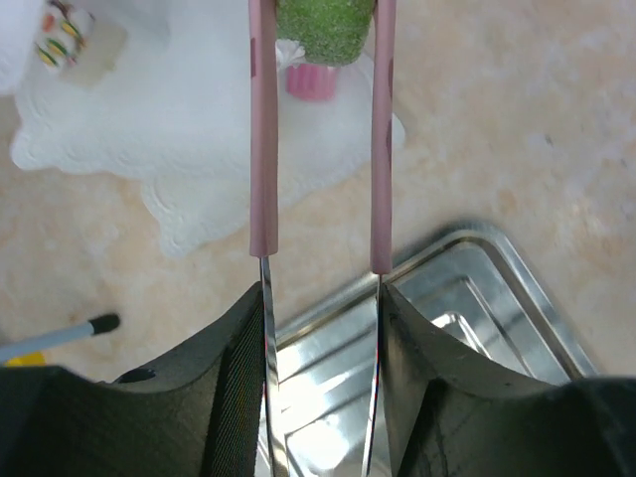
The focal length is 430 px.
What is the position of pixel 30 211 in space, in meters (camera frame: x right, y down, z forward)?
(-0.323, -0.031, 0.482)

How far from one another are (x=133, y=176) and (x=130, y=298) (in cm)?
20.9

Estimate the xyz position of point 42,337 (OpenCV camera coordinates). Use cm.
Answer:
(-24.9, 8.9, 38.7)

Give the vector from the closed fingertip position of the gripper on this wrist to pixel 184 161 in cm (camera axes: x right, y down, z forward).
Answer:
(-8.6, -6.8, 12.3)

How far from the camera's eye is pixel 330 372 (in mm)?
383

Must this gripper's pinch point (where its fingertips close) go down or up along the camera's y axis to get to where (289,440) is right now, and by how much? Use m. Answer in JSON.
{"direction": "down", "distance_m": 0.166}

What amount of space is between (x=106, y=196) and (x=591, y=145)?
0.45 metres

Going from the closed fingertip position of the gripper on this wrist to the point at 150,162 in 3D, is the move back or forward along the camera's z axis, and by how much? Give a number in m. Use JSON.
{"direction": "forward", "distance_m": 0.128}

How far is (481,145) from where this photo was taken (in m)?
0.35

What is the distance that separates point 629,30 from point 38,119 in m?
0.44

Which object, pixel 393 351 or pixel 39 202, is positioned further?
pixel 39 202

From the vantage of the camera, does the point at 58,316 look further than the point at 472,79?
Yes

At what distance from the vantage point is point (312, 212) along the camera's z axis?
39.1 centimetres

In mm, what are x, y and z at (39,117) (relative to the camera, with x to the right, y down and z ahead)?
(-194, -84, 298)

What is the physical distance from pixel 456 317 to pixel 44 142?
0.34 meters

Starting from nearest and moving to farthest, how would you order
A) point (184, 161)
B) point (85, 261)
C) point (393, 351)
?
point (393, 351), point (184, 161), point (85, 261)

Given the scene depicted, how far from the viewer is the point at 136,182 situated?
1.453 feet

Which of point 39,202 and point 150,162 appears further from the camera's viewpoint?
point 39,202

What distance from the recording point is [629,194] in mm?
321

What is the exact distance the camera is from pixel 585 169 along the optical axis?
0.33 meters

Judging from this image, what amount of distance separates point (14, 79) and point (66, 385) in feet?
0.52

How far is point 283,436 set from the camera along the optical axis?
0.39 meters

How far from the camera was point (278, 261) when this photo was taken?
15.72 inches

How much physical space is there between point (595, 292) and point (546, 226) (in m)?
0.06

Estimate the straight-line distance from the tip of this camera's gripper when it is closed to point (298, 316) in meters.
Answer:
0.25

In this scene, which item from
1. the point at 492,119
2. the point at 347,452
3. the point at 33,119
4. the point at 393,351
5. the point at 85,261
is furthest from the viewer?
the point at 85,261

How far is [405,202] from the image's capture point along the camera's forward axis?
1.208 feet
